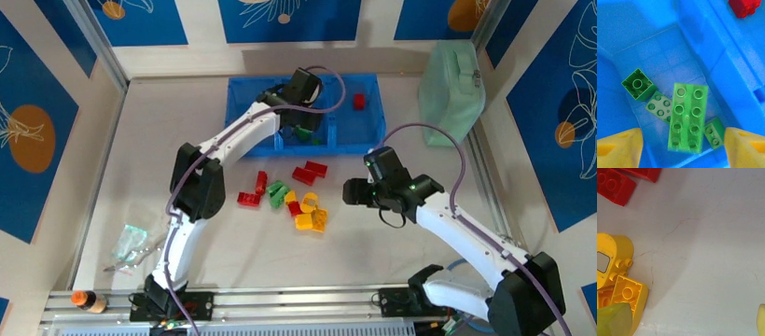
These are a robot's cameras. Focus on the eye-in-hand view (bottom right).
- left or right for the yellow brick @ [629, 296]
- Left
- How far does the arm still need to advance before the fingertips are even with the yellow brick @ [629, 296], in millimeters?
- Around 84 millimeters
